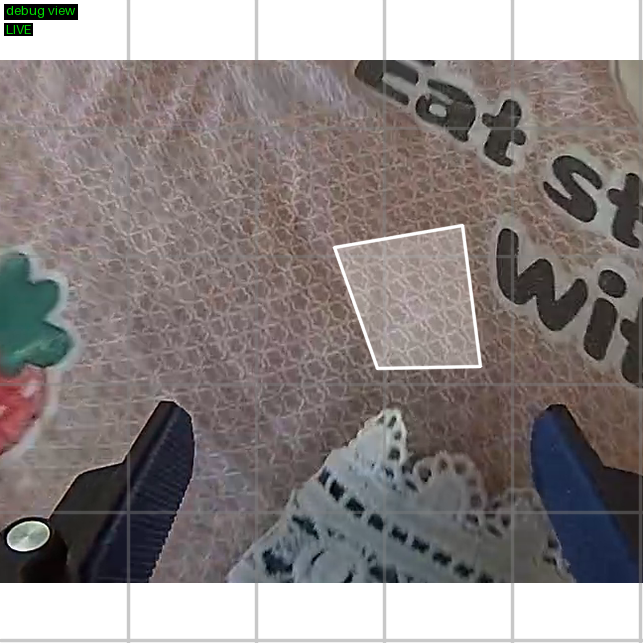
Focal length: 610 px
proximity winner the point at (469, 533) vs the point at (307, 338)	point at (469, 533)
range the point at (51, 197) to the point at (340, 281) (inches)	3.1
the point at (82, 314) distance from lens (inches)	5.5
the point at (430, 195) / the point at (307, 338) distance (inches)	1.9
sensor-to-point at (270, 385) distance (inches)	5.4
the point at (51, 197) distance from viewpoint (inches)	5.8
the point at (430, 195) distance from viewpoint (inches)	5.8
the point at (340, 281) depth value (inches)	5.6
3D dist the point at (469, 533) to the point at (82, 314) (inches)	4.0
